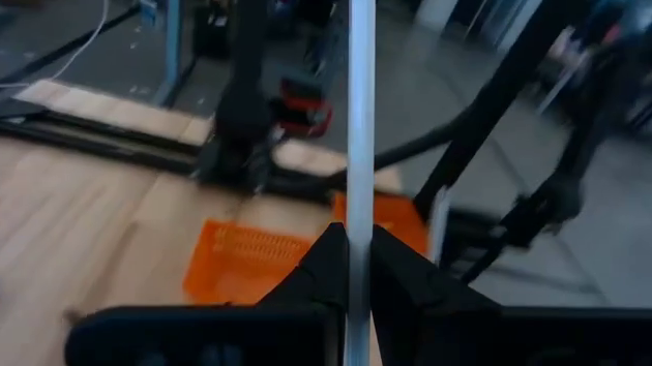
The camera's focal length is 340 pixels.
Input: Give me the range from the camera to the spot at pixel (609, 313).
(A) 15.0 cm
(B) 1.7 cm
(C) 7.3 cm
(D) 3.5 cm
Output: D
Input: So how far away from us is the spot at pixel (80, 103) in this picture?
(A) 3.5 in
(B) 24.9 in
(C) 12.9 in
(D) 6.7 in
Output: B
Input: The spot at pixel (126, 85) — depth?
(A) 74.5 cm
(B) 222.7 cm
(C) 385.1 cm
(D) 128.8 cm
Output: B
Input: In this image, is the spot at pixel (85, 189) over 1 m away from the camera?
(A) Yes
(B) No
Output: B
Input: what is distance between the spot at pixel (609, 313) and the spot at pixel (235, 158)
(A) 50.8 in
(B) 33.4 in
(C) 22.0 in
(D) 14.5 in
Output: C
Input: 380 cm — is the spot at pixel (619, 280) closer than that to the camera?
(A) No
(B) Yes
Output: B
